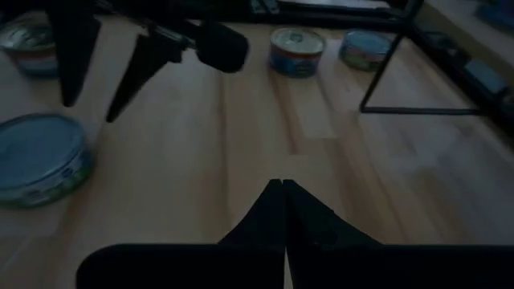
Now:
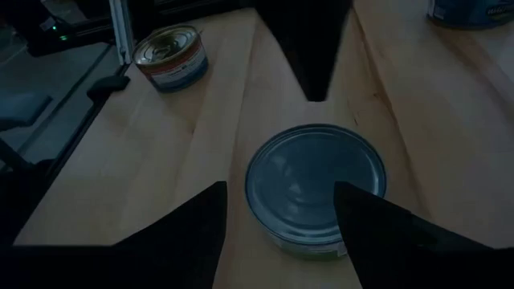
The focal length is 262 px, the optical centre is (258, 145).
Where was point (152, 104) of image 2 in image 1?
[13, 87]
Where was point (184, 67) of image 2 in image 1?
hidden
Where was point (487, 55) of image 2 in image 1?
[291, 95]
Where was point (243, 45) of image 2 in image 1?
[124, 50]
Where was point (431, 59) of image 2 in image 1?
[260, 90]
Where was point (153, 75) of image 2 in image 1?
[19, 59]
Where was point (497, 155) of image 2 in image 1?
[274, 155]
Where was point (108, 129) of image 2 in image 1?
out of view
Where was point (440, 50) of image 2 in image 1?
[267, 86]
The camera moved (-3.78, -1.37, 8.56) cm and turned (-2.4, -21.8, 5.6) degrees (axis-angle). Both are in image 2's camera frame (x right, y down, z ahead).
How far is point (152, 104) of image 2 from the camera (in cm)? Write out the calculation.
In image 1: (13, 87)
Lens distortion: small
Without the rotation = (13, 87) rotated by (2.4, 21.8, -5.6) degrees = (151, 104)
Disparity in x = 151 - 152 = -1 px, too small to triangulate
Depth ≈ 31.6 cm
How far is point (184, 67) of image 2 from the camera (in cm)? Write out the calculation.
In image 1: hidden, so can't triangulate
Depth ≈ 30.1 cm
